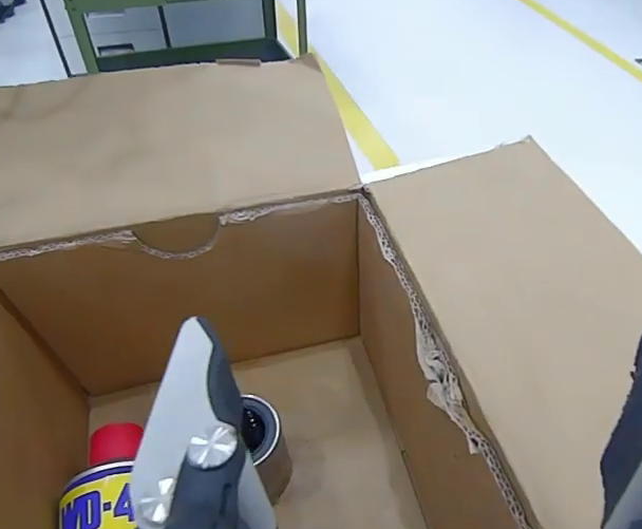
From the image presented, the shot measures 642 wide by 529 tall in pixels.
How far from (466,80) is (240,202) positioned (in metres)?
2.056

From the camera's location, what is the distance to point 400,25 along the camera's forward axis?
2.550 meters

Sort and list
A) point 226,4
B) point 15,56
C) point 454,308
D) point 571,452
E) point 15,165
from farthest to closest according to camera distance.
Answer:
1. point 15,56
2. point 226,4
3. point 15,165
4. point 454,308
5. point 571,452

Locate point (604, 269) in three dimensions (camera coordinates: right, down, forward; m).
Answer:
(0.151, 0.002, 0.254)

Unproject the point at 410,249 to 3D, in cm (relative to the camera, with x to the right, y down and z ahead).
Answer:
(4.8, -0.8, 29.2)

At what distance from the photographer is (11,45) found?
2.424 meters

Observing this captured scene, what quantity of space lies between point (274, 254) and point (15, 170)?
157 mm

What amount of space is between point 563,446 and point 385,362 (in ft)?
0.589

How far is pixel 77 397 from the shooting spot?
0.398 metres

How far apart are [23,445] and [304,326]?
0.635ft

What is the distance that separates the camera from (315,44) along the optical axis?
236.7 cm

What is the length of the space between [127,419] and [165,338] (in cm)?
7.6

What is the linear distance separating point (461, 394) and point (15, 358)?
261 millimetres

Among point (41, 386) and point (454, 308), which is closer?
point (454, 308)

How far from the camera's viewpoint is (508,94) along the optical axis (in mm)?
2064

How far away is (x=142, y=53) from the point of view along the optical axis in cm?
187.2

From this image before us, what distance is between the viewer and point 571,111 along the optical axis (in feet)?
6.437

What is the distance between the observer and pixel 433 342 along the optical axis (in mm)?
259

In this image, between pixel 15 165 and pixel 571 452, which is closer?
pixel 571 452

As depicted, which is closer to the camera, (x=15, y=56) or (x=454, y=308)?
(x=454, y=308)

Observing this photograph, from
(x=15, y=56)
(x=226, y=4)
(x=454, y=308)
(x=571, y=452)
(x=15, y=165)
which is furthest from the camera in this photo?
(x=15, y=56)

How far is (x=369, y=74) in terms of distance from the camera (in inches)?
85.47

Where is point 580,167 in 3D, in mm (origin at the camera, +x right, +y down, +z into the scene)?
(890, -350, 1688)
